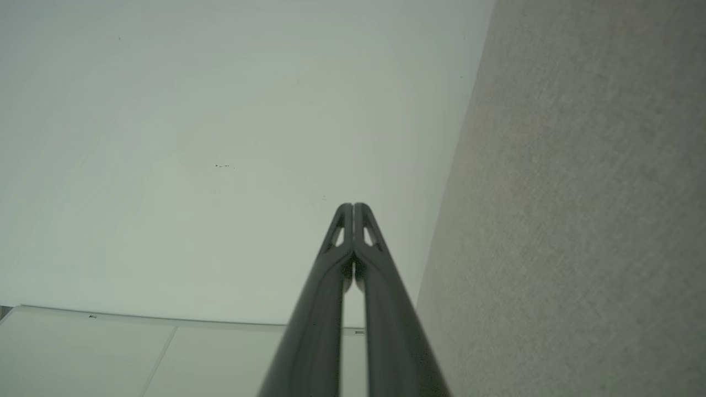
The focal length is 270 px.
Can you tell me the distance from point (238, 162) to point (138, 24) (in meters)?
0.32

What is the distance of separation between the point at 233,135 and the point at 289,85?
0.18m

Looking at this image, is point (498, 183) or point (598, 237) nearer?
point (598, 237)

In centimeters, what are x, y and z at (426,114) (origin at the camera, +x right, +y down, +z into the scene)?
(16.0, -16.9, 56.2)

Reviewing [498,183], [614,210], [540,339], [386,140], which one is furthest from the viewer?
[386,140]

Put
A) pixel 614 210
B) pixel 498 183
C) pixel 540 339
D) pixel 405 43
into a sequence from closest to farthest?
1. pixel 614 210
2. pixel 540 339
3. pixel 498 183
4. pixel 405 43

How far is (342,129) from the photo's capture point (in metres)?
0.59

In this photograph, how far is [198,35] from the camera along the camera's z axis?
498mm

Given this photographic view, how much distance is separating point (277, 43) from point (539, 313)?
0.55 metres

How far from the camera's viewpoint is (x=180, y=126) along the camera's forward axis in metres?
0.59

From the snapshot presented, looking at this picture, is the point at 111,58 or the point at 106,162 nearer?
the point at 111,58

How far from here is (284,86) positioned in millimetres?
543

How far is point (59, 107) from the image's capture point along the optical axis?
1.811 feet

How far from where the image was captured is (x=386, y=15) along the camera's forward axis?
0.46 metres

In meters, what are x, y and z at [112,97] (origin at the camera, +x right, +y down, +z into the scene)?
(-0.507, -0.210, 0.558)

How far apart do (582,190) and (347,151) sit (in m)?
0.49

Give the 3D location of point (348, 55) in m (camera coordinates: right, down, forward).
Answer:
(-0.001, -0.263, 0.503)

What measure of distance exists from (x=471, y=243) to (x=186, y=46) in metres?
0.61

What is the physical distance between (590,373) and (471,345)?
16.4cm

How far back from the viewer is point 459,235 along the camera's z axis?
0.34 m

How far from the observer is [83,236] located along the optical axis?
2.325 feet

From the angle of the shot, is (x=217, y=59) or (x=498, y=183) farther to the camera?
(x=217, y=59)

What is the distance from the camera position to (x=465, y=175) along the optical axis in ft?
1.10
